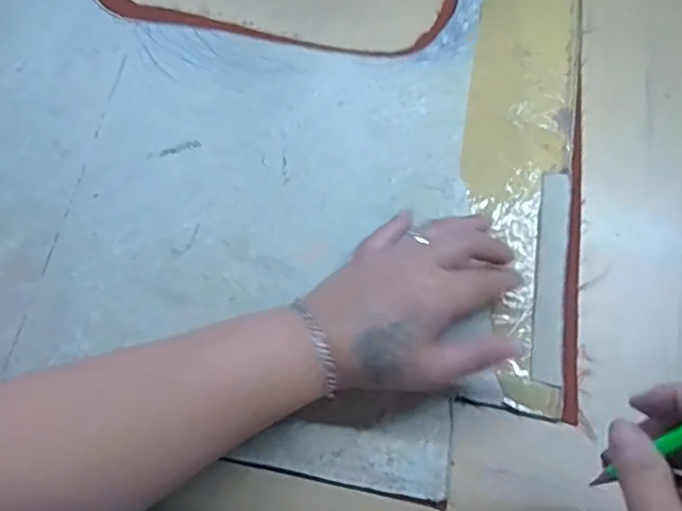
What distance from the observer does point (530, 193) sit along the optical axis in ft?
1.321

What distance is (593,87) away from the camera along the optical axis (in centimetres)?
43.4

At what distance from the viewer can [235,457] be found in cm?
33.0

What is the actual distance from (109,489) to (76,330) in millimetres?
116

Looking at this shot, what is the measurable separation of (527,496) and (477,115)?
0.235m

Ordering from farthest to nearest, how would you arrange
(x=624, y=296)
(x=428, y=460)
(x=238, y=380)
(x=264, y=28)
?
1. (x=264, y=28)
2. (x=624, y=296)
3. (x=428, y=460)
4. (x=238, y=380)

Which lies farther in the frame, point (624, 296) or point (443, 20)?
point (443, 20)

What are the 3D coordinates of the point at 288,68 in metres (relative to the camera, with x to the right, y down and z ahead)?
(-0.037, -0.130, 0.419)

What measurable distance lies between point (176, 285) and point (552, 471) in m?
0.234

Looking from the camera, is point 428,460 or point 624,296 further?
point 624,296

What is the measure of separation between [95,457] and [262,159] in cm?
20.7

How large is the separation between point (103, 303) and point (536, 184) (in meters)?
0.279

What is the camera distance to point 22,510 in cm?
23.8

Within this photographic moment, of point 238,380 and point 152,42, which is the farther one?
point 152,42

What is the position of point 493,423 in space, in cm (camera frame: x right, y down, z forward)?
(8.3, 9.2, 35.7)

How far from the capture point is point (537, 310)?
0.378 m

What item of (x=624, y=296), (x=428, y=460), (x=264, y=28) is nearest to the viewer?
(x=428, y=460)

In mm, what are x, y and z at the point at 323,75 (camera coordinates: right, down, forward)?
(-13, -125, 419)

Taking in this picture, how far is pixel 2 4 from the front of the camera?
410mm

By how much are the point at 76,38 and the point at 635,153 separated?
38.8 centimetres

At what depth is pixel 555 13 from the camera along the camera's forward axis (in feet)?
1.482

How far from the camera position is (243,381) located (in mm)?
297

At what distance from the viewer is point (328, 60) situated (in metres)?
0.424
